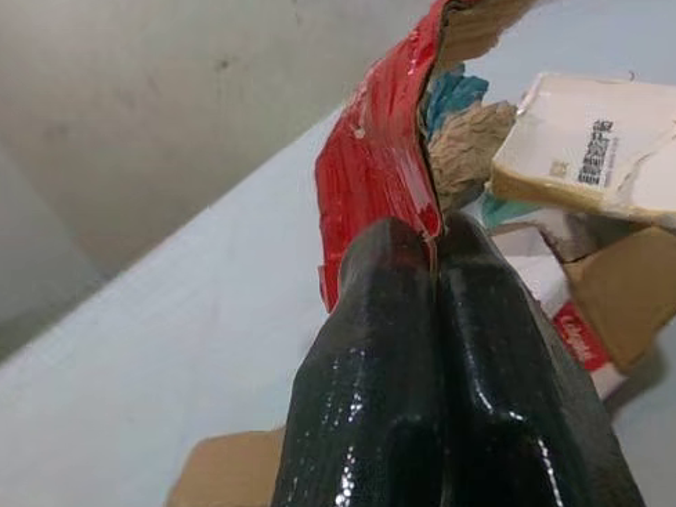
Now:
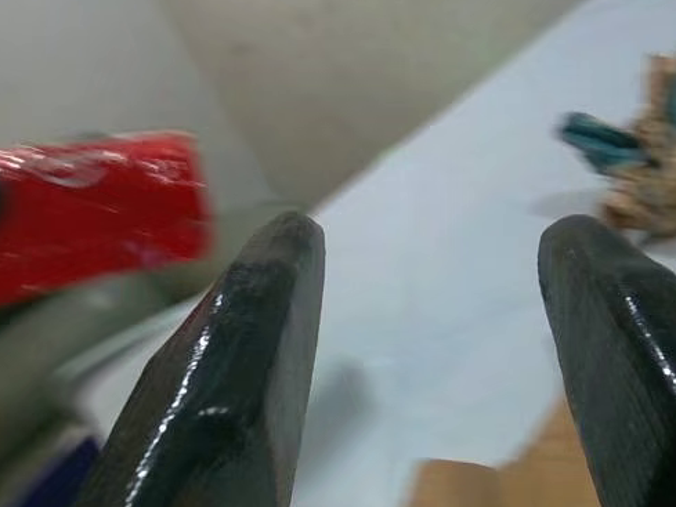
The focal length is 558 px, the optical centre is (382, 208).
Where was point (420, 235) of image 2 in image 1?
[226, 266]
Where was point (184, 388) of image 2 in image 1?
on the gripper
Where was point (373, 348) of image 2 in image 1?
[168, 370]
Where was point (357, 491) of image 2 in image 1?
[135, 499]
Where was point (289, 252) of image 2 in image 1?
on the gripper
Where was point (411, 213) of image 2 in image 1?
[219, 250]
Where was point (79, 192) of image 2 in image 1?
out of view
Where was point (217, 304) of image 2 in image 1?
on the gripper
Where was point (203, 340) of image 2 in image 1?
on the gripper
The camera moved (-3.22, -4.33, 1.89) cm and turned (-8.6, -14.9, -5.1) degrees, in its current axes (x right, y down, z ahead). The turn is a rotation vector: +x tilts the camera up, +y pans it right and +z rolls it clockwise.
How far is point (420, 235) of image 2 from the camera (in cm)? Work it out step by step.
In image 1: (226, 266)
Lens distortion: small
Corrected for the turn = (226, 266) rotated by (8.6, 14.9, 5.1) degrees = (375, 174)
Parallax in y = 174 - 235 = -61 px
Pixels from centre = 174 - 208 = -34 px
Depth = (focal length · move down - pixels from centre · move ahead) / parallax = (558 · (-4.33) - (-34) · 1.89) / (-61) = (-2416.14 - (-64.26)) / (-61) = -2351.88 / (-61) = 38.6 cm
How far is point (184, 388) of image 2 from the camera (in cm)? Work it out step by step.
In image 1: it moves with the camera, so can't triangulate
Depth ≈ 5.8 cm
